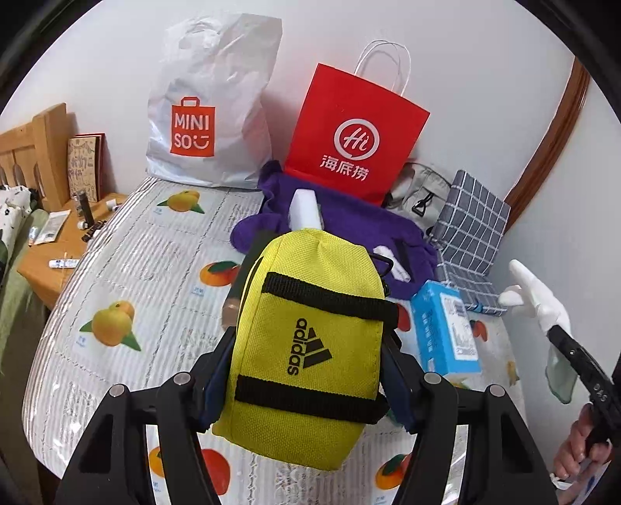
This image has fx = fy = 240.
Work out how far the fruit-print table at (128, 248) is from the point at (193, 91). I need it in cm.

I'd say 24.8 cm.

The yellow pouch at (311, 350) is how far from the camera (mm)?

I'd estimate 92 mm.

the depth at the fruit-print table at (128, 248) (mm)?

Roughly 275 mm from the viewpoint.

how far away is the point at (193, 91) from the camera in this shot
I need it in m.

Close to 0.245 m.

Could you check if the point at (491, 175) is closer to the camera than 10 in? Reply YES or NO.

NO

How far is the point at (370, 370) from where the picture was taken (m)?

Its depth is about 0.092 m.

